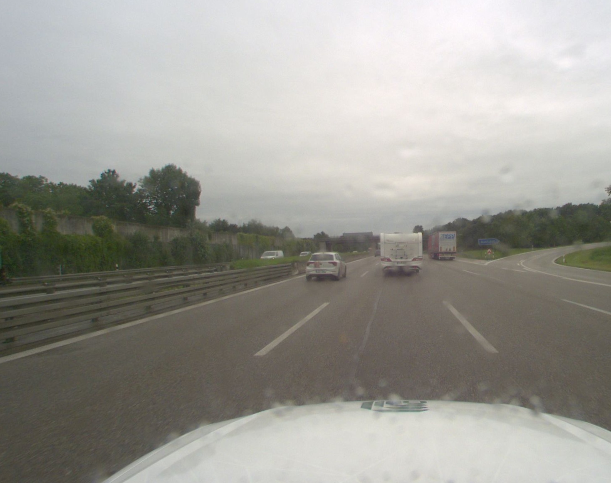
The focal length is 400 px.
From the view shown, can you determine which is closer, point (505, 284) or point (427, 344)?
point (427, 344)

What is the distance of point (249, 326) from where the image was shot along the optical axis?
865 centimetres

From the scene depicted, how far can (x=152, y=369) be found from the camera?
569cm

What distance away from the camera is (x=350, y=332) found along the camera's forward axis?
7.49 meters

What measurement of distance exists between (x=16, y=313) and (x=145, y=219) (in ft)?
233

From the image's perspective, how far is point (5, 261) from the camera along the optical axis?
2592 cm

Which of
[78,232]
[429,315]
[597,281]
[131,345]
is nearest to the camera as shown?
[131,345]

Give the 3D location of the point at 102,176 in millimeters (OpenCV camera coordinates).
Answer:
(-32378, -10647, 75827)

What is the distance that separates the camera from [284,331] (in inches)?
306

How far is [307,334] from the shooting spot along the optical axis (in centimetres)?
750

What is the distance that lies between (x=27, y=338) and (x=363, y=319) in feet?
20.6

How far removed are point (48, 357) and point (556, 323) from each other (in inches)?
343

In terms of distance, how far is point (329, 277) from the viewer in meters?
19.0

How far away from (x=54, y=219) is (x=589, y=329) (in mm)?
44909

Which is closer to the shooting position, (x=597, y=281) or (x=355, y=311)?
(x=355, y=311)

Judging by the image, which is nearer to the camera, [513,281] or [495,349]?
[495,349]

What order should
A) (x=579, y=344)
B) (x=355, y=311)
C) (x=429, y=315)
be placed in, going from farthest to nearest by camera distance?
(x=355, y=311), (x=429, y=315), (x=579, y=344)

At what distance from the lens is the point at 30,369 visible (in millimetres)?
6252

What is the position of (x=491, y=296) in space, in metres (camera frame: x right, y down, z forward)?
(5.86, 1.70, 11.77)

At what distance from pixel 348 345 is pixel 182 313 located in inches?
231

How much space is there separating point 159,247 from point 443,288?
51.5 meters

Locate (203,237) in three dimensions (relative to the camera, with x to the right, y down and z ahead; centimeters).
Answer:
(-1571, -55, 7086)

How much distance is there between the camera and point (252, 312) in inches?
421
